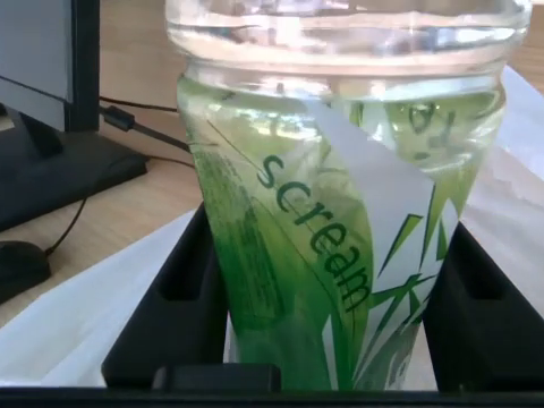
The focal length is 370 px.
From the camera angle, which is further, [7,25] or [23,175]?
[23,175]

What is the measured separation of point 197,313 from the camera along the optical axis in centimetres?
7.7

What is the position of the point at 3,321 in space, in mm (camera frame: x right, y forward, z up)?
(-142, 203, -62)

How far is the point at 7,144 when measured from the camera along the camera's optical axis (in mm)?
381

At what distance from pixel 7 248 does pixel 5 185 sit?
0.351 feet

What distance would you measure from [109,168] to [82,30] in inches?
6.95

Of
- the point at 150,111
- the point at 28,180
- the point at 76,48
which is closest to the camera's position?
the point at 76,48

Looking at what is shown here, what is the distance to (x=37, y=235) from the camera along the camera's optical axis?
10.49 inches

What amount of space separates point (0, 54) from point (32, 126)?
0.171 meters

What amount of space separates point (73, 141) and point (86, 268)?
196 millimetres

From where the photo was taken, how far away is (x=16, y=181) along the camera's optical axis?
1.032 feet

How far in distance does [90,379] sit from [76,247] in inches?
4.14

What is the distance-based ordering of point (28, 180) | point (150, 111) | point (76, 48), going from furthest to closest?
point (150, 111) → point (28, 180) → point (76, 48)

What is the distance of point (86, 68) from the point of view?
174 mm

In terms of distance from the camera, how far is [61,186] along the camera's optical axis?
30.6 centimetres

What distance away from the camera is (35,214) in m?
0.283

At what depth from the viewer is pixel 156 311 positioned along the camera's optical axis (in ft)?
0.254

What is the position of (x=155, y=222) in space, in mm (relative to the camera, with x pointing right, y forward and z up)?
(-84, 275, -14)

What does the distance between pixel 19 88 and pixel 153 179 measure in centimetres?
13.9

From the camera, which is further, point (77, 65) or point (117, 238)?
point (117, 238)

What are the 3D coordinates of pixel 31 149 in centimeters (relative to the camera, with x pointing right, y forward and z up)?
(-23.2, 36.8, 5.3)

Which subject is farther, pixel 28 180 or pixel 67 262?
pixel 28 180

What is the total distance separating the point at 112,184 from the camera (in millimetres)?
317
